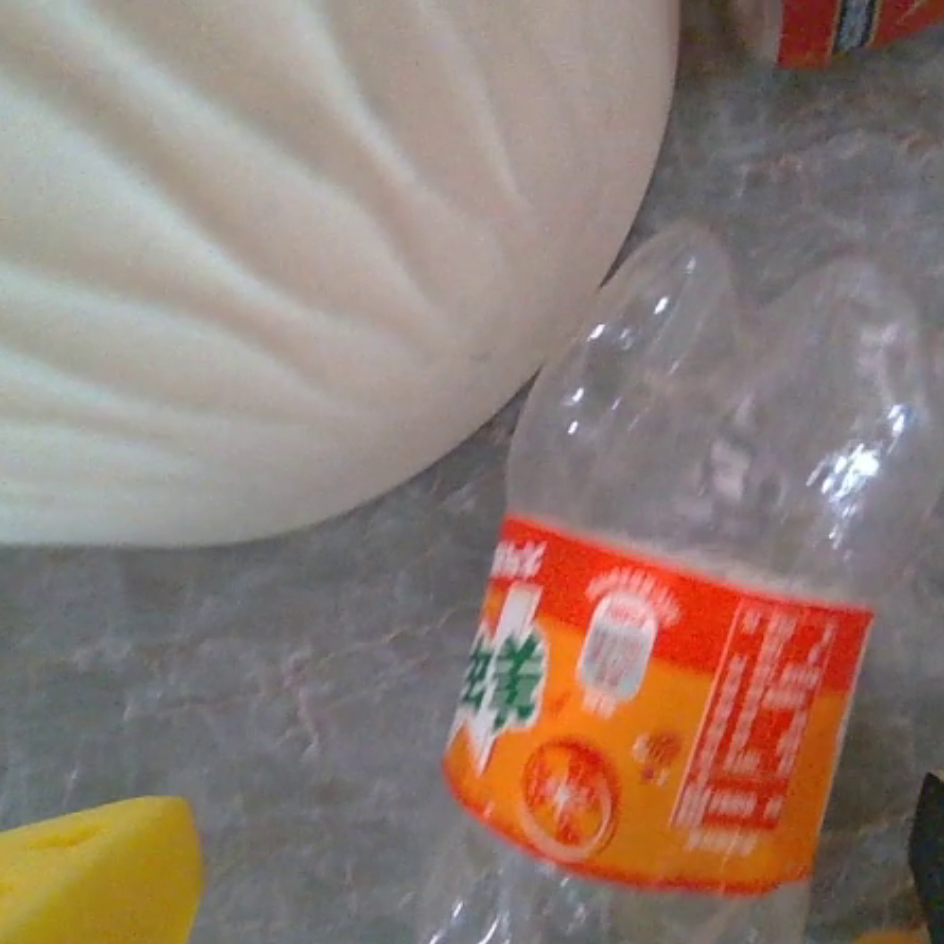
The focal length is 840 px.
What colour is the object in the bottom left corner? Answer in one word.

Yellow

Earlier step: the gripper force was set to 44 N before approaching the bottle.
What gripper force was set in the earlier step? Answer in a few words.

44 N

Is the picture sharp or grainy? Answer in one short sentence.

The picture is grainy and a little blurry.

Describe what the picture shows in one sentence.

A clear plastic bottle with a red and orange label lies on a grey marbled surface beside a large cream-coloured rounded object with ridges, with parts of other objects at the edges.

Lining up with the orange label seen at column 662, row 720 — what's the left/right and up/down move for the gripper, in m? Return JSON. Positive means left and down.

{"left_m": -0.014, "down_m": -0.003}

